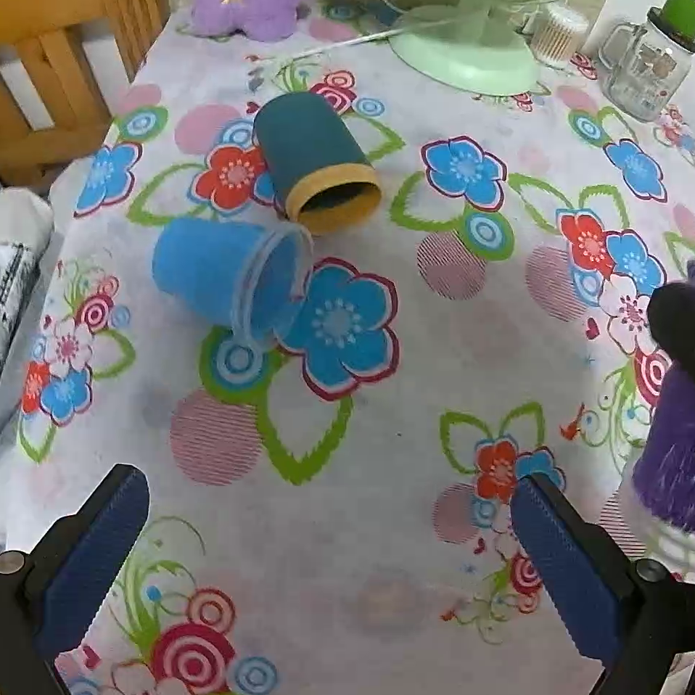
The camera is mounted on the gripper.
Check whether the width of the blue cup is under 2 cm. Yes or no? no
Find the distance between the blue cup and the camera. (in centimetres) 22.3 cm from the camera.
